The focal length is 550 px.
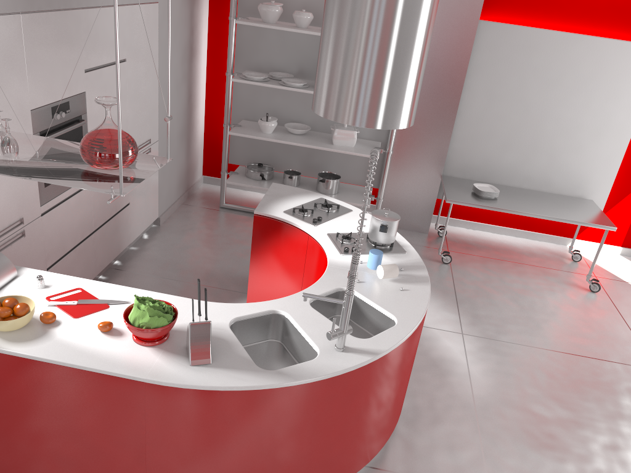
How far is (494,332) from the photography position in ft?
14.5

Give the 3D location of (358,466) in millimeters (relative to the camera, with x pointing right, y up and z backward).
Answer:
(223, -1200, -2850)

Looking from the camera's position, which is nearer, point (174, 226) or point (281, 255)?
point (281, 255)

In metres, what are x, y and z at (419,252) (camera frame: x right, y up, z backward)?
(1.06, -0.17, -5.55)

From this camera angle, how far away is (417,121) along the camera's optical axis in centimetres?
550

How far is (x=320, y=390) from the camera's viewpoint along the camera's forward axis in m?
2.36

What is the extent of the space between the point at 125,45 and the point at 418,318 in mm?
2939

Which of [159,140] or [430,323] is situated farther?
[159,140]

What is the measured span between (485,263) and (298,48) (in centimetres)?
285

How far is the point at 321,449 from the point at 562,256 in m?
4.34

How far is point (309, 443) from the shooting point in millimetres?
2492

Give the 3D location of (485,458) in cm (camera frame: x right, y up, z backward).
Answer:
(99, -130, -319)

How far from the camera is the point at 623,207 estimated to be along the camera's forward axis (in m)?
5.93

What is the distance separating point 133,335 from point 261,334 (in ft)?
2.12

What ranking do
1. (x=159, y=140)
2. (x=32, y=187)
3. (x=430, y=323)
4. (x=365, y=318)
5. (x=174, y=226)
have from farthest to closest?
(x=174, y=226)
(x=159, y=140)
(x=430, y=323)
(x=32, y=187)
(x=365, y=318)

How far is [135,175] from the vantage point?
6.89ft

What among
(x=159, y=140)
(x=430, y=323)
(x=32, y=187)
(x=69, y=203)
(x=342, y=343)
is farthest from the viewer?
(x=159, y=140)

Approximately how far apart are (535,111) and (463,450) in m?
3.52

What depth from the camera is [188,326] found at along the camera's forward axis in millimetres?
2271

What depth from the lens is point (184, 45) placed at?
205 inches

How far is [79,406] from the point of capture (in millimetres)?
2300

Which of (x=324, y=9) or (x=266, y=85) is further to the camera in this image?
(x=266, y=85)

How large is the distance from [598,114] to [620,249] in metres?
1.70
